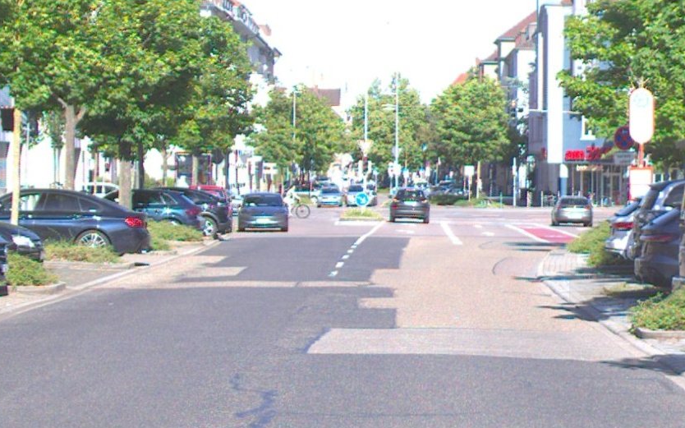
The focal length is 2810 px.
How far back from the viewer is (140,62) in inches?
2482

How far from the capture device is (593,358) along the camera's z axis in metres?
25.7

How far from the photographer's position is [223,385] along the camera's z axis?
20832 mm

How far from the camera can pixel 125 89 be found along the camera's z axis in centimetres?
6344

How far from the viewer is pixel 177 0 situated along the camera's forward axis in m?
63.4
